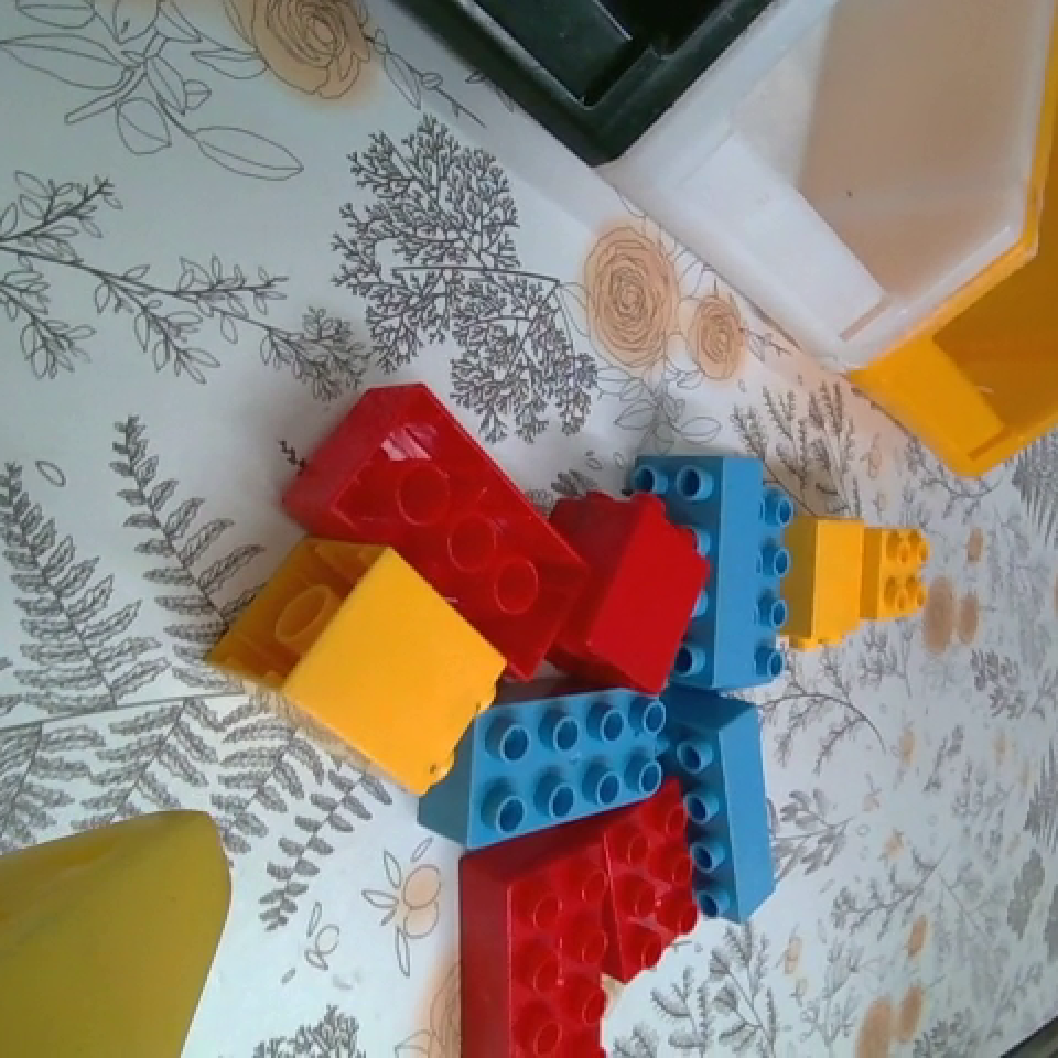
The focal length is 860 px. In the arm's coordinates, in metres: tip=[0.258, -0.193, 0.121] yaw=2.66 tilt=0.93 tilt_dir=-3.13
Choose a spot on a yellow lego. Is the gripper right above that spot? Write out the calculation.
Yellow lego: pixel (349, 629)
Spot straight below the gripper: (272, 716)
Gap right in the picture ≈ 0.010 m
Gap up in the picture ≈ 0.015 m
Picture right, in the arm's axes = (cos(yaw), sin(yaw)) = (cos(2.66), sin(2.66)) = (-0.886, 0.463)
Picture up, in the arm's axes = (-sin(yaw), cos(yaw)) = (-0.463, -0.886)
Move = gap right · picture right + gap up · picture up = 0.010 · (-0.886, 0.463) + 0.015 · (-0.463, -0.886) = (-0.016, -0.009) m
Target = tip + move = (0.258, -0.193) + (-0.016, -0.009) = (0.242, -0.202) m
Distance to move = √((-0.016)² + (-0.009)²) = 0.018 m
Lined up (within 0.02 m)? 0.018 < 0.02, so yes
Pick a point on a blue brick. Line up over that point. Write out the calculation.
Blue brick: pixel (713, 494)
Spot straight below the gripper: (272, 716)
Gap right in the picture ≈ 0.120 m
Gap up in the picture ≈ 0.036 m
Picture right, in the arm's axes = (cos(yaw), sin(yaw)) = (cos(2.66), sin(2.66)) = (-0.886, 0.463)
Picture up, in the arm's axes = (-sin(yaw), cos(yaw)) = (-0.463, -0.886)
Move = gap right · picture right + gap up · picture up = 0.120 · (-0.886, 0.463) + 0.036 · (-0.463, -0.886) = (-0.123, 0.024) m
Target = tip + move = (0.258, -0.193) + (-0.123, 0.024) = (0.135, -0.169) m
Distance to move = √((-0.123)² + 0.024²) = 0.125 m
Already lined up (within 0.02 m)? 0.125 ≥ 0.02, so no
